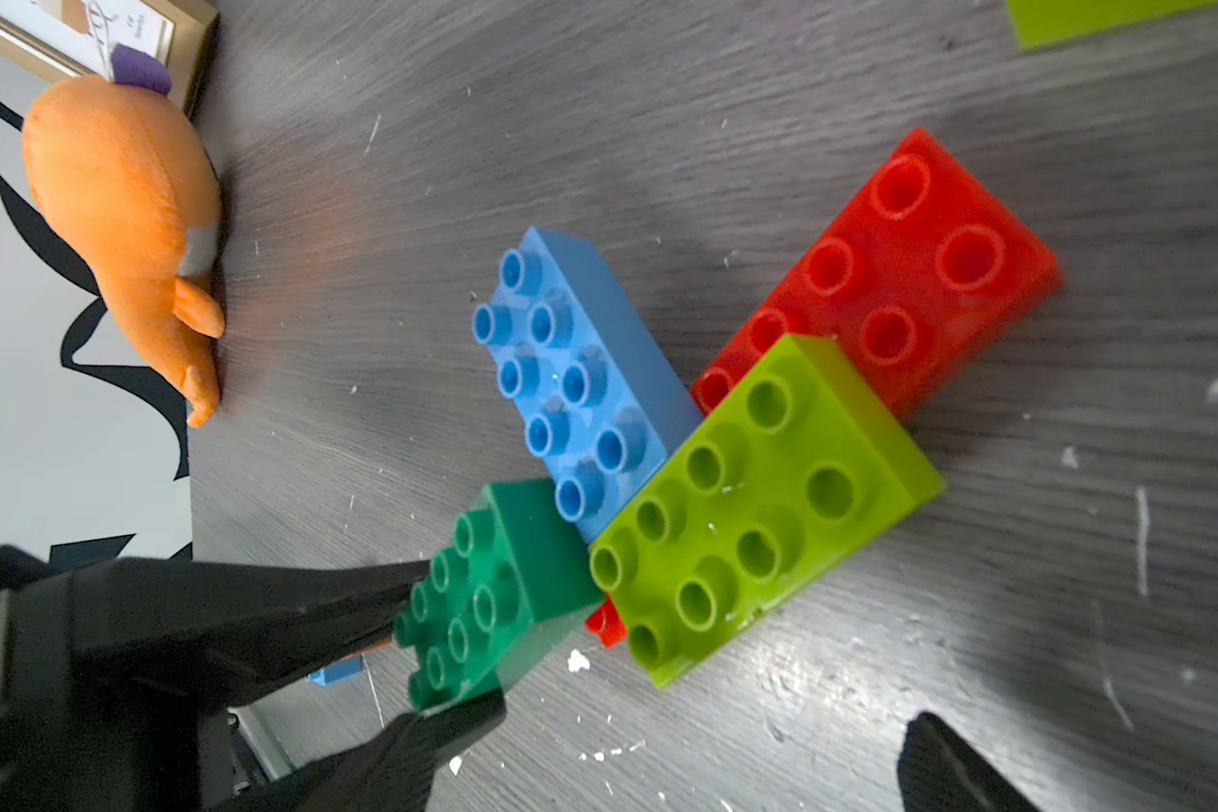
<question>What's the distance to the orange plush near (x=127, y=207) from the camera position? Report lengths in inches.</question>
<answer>Approximately 14.8 inches</answer>
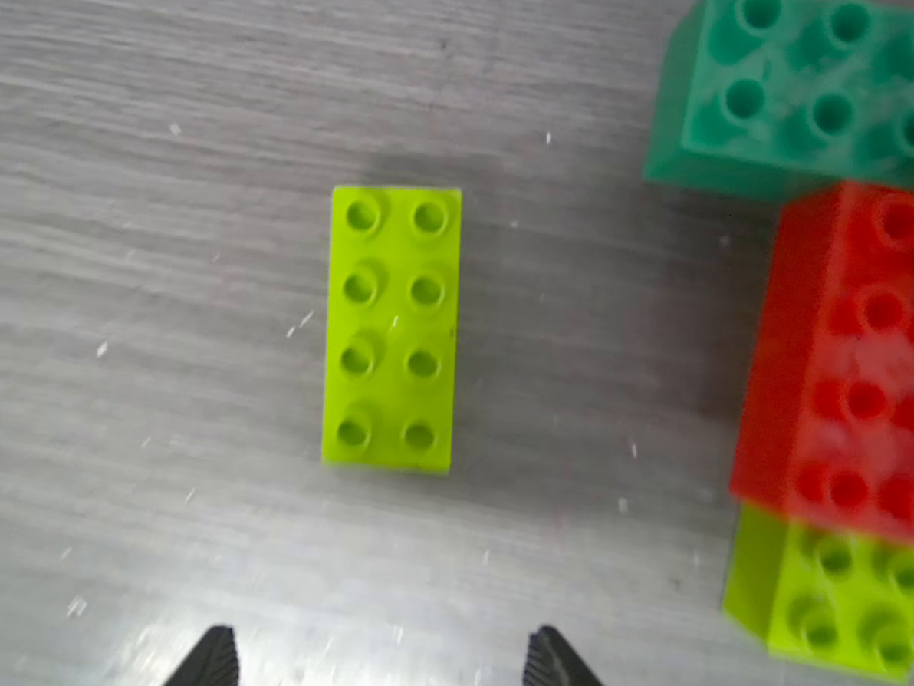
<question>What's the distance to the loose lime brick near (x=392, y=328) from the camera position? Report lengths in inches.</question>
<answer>Approximately 5.0 inches</answer>
